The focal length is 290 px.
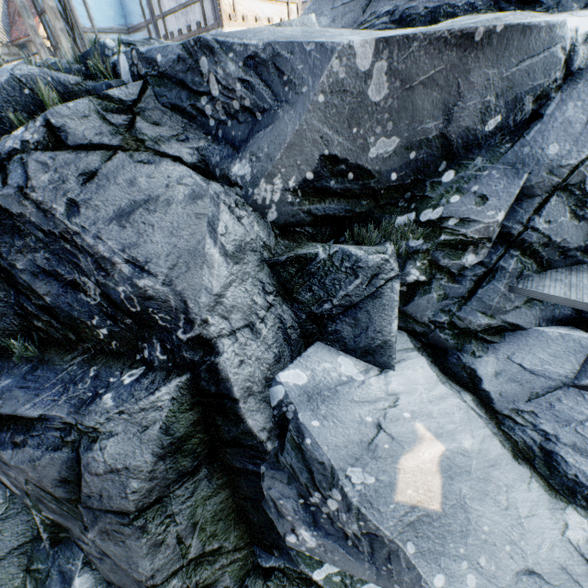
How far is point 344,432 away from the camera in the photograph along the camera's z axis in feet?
11.5

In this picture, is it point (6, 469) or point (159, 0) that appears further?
point (159, 0)

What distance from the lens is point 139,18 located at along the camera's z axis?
9133mm

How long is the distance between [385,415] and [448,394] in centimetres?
135

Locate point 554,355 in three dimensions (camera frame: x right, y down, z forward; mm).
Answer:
(4163, 977, 4699)

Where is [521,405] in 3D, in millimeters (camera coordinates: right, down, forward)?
(3541, 1738, 4578)

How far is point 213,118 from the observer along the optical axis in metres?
3.56

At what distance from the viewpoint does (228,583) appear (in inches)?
190

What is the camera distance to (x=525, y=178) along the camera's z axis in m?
3.77

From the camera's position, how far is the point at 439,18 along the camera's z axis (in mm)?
4367

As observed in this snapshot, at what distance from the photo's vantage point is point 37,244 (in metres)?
3.71

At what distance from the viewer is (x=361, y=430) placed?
141 inches

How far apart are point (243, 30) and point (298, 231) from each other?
7.94 ft

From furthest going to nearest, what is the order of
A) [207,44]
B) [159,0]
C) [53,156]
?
[159,0], [53,156], [207,44]

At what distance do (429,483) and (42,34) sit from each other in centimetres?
2644

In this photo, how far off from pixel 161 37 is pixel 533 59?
1006 cm

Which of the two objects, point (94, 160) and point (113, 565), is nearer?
point (94, 160)

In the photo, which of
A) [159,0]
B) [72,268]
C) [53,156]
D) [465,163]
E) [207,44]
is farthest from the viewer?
[159,0]

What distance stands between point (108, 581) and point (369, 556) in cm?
438

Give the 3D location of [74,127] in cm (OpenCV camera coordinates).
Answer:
(-255, -194, 343)

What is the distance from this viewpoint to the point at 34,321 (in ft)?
14.1

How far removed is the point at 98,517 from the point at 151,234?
3504 mm

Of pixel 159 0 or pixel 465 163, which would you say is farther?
pixel 159 0
